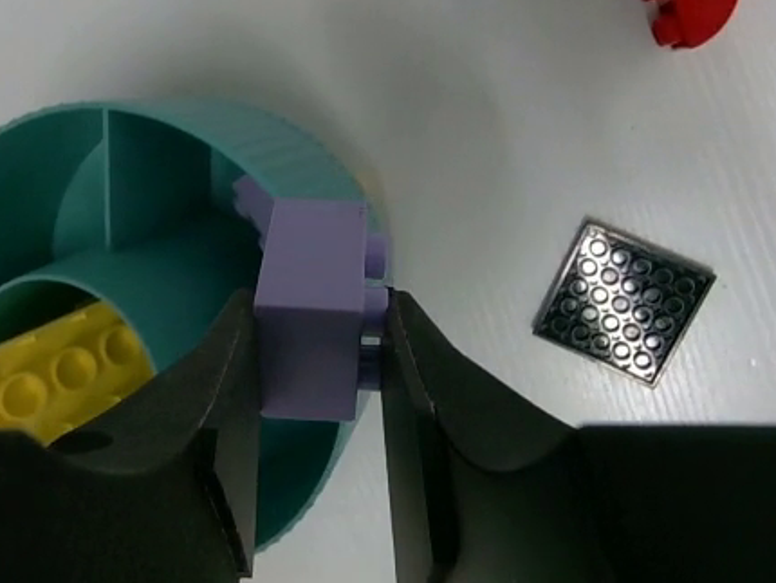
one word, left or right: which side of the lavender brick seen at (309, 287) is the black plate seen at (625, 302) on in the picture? right
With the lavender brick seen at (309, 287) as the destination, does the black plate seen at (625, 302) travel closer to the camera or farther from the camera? closer
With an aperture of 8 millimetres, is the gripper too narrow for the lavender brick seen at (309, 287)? yes
